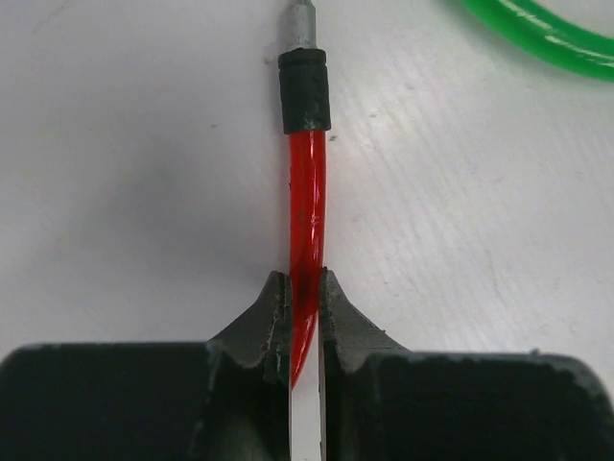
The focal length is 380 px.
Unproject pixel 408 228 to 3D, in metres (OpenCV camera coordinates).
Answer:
(0.041, -0.002, 0.152)

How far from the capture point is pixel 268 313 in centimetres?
9.7

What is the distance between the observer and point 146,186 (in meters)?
0.14

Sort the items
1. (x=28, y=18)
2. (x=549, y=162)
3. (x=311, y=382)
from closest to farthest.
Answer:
(x=28, y=18)
(x=549, y=162)
(x=311, y=382)

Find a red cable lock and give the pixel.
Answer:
[307, 192]

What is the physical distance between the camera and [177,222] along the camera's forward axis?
0.15 meters

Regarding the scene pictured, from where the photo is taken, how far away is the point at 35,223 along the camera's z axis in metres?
0.14

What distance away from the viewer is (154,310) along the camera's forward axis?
156 mm

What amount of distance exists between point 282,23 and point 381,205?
0.07 m

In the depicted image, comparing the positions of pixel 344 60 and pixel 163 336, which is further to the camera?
pixel 163 336

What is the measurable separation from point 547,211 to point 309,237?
0.10 m

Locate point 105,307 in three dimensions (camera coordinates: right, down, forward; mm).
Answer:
(-83, 30, 154)

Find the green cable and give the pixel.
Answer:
[547, 38]

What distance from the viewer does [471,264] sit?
0.521 feet

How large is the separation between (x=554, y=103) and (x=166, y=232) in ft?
0.52

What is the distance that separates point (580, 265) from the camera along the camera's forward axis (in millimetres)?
162

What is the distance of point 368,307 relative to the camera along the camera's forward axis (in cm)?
16.2

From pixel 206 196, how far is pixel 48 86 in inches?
2.55

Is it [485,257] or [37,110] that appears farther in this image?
[485,257]
